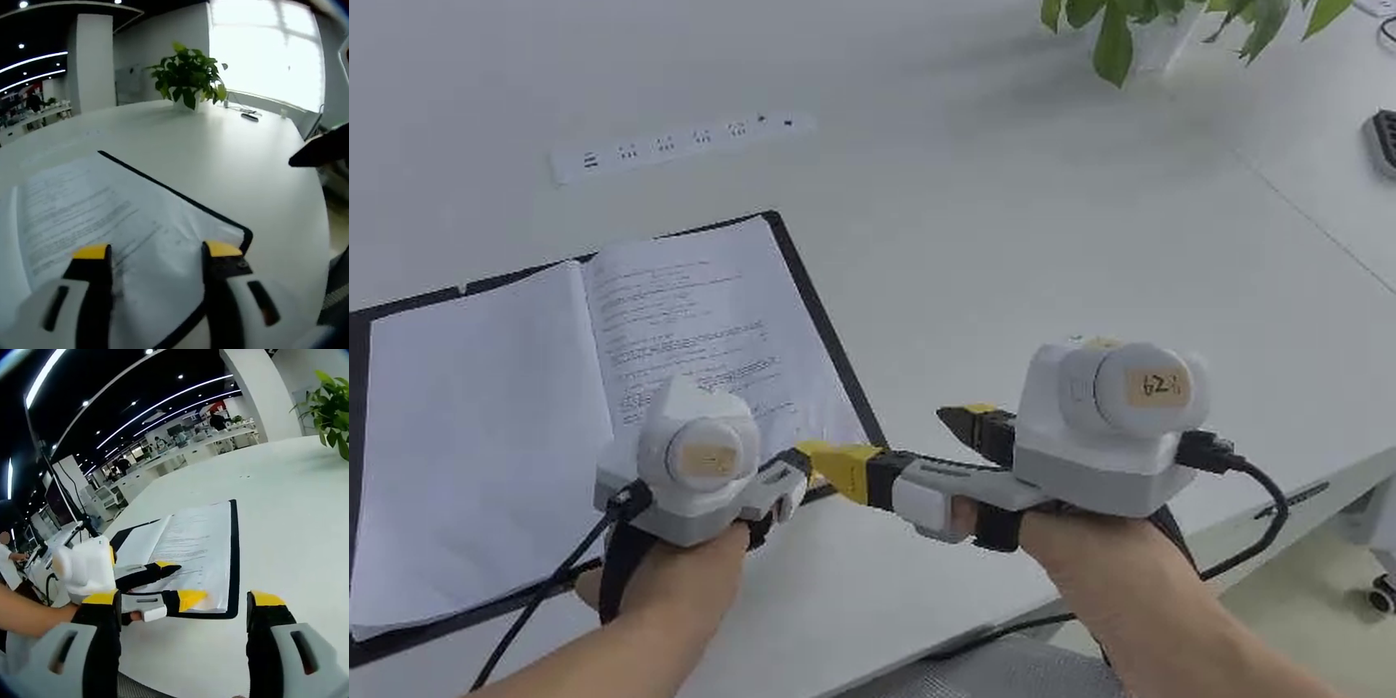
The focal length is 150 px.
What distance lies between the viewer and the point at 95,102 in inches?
88.49

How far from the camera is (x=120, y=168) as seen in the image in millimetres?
230

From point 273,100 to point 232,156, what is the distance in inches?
81.64

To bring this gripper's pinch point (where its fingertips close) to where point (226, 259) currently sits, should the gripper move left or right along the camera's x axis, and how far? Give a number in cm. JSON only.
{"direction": "right", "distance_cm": 4.2}

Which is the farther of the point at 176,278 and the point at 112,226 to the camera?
the point at 112,226

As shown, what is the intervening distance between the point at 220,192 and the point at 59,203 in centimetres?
21.3

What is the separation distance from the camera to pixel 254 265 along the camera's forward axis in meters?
0.111

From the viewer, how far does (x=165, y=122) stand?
1.683 ft

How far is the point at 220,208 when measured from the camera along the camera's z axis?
0.176 m

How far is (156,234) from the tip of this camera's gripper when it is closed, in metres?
0.015

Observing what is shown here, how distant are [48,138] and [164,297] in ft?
2.017

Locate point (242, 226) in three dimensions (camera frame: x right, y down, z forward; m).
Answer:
(0.076, 0.057, 0.151)

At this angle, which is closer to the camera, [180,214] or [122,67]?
[180,214]

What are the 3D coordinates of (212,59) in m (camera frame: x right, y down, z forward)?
(0.204, -0.555, 0.573)

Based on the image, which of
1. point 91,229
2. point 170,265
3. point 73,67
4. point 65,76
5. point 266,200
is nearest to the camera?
point 170,265

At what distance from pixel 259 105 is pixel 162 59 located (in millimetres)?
1826

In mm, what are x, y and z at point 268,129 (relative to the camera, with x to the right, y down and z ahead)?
(416, -191, 556)

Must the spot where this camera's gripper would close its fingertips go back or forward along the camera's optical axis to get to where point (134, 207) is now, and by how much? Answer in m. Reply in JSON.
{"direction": "forward", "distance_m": 0.042}

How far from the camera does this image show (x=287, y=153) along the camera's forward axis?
345mm

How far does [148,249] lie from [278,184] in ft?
0.753

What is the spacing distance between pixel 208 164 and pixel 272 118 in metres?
1.017

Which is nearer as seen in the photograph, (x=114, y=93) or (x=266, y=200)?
(x=266, y=200)

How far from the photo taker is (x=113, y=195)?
0.568ft

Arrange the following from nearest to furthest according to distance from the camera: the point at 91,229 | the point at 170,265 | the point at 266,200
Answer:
the point at 170,265 → the point at 91,229 → the point at 266,200

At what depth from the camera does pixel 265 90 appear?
164.2cm

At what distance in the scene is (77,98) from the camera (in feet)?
6.571

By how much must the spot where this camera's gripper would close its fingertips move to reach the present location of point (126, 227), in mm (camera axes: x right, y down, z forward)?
(-35, -8, 17)
